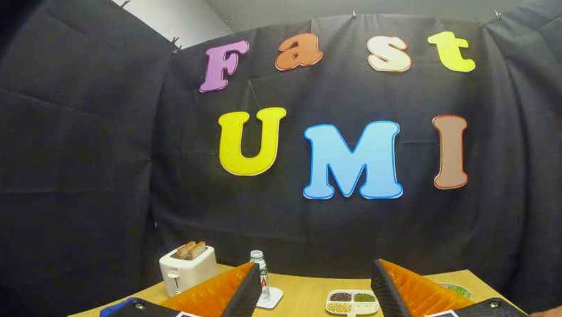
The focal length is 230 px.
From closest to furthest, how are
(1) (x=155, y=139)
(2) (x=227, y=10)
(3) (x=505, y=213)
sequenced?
1. (3) (x=505, y=213)
2. (1) (x=155, y=139)
3. (2) (x=227, y=10)

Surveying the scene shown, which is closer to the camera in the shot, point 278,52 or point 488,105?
point 488,105

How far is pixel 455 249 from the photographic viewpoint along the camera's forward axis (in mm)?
646

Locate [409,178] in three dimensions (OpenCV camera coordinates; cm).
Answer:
(45.4, 7.9, 73.9)

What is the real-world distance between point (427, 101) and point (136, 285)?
1.69m

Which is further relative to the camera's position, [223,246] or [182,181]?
[182,181]

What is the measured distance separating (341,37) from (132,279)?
1.69m

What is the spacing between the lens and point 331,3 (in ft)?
4.64

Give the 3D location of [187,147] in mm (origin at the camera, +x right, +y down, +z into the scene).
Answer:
(-456, -66, 1075)

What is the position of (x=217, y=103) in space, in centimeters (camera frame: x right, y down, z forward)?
(-29.9, -29.3, 104.7)

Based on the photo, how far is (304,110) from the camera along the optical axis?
897mm

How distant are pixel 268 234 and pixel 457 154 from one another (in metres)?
0.82

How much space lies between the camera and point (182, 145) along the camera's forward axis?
1088mm

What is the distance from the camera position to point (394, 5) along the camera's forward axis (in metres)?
1.26

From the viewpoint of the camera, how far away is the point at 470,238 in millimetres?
629

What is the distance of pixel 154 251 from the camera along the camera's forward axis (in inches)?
43.01

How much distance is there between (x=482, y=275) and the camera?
1.881 ft

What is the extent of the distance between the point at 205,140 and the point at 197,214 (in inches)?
15.14

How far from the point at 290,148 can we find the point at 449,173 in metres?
0.62

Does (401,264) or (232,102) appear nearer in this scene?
(401,264)

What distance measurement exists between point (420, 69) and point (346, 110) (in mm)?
379

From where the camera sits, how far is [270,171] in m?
0.92

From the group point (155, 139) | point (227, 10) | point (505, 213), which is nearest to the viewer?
point (505, 213)
